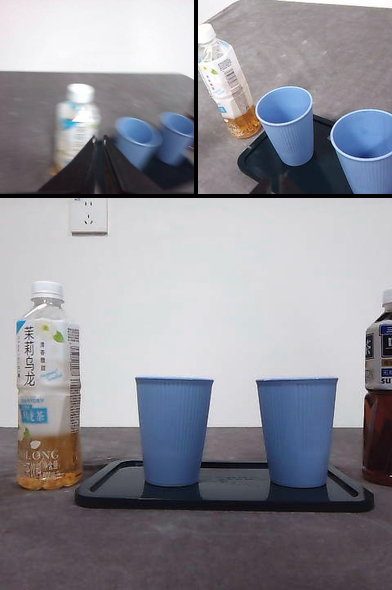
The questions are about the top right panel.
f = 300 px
(1) Tell me which of the spot at (232,11) and the pale bottle @ (225,84) is more distant from the lens.
Solution: the spot at (232,11)
(2) How far is the spot at (357,192) from where the picture was taken in millimetres? No need to be exact.
Solution: 398 mm
(3) In this picture, how far from the camera is the spot at (326,5) in millimetres? No need to be exact.
Solution: 899 mm
(4) Okay, the spot at (372,138) versus the spot at (389,21): which one's closer to the camera?
Solution: the spot at (372,138)
(5) Distance of the spot at (383,21) from camera < 610 mm?
Solution: no
(6) Tell me the distance from the viewpoint to the spot at (320,136). Report lengths in millimetres. No need to be exact.
Solution: 514 mm
